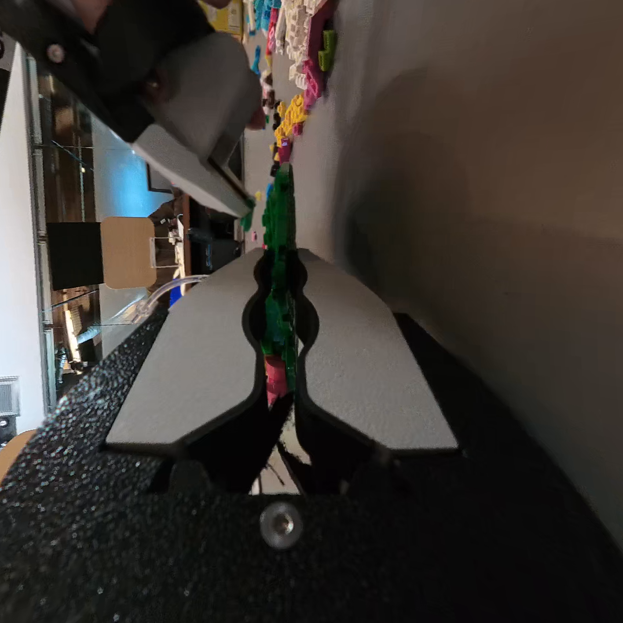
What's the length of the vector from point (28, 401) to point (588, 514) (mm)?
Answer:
4620 mm or so.
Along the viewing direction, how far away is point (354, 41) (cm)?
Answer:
The camera is 14.3 cm from point (354, 41).
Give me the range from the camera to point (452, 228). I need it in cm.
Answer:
I'd estimate 9.6 cm.
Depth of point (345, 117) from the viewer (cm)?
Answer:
15.4 cm.
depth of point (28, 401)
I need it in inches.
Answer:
137.0 in.
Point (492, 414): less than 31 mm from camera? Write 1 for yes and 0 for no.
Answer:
0
